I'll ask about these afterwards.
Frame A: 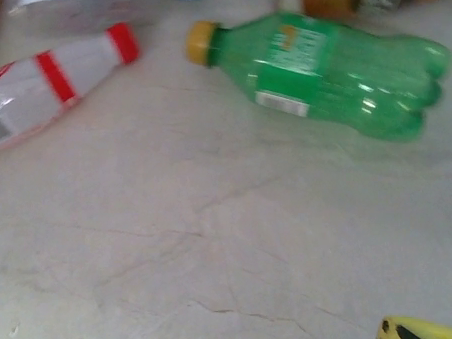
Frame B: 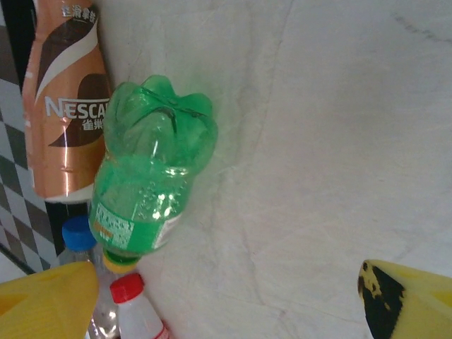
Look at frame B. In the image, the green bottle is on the left.
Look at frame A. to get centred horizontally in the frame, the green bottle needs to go left.
